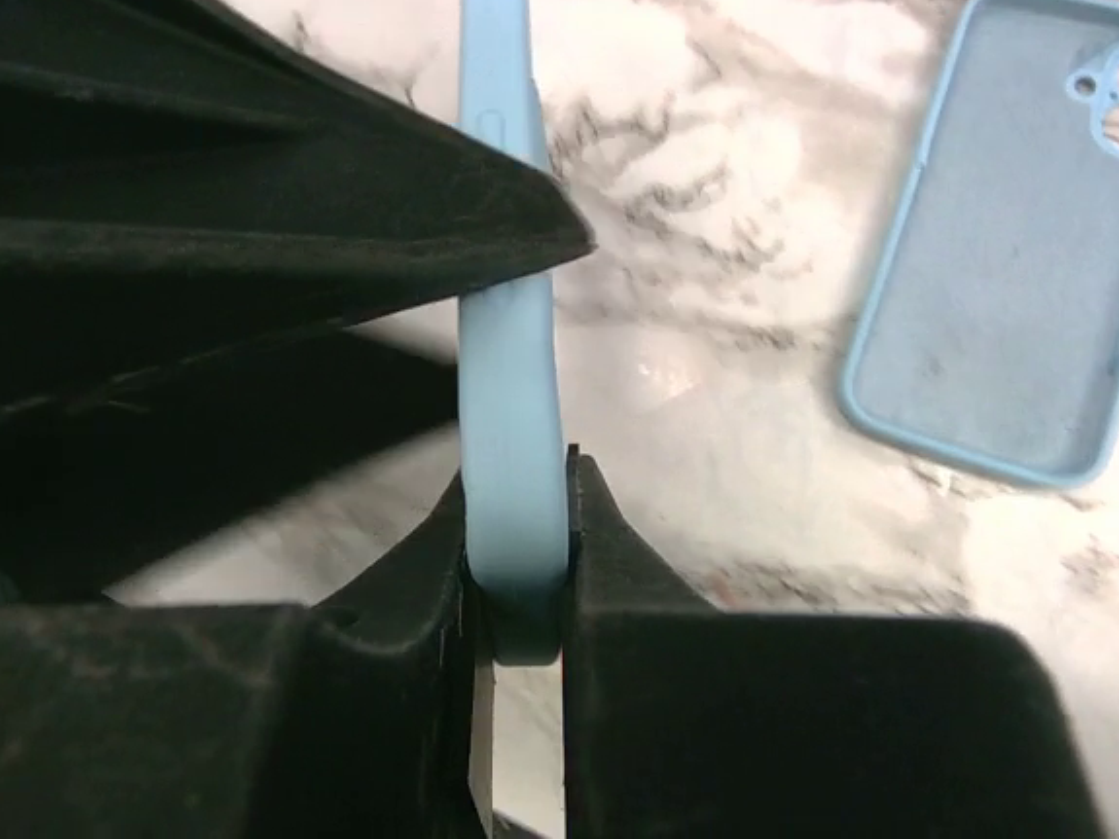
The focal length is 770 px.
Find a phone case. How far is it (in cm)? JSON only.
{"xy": [1009, 312], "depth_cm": 23.2}
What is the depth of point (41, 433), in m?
0.122
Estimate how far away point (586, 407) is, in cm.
24.8
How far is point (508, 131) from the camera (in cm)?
11.5
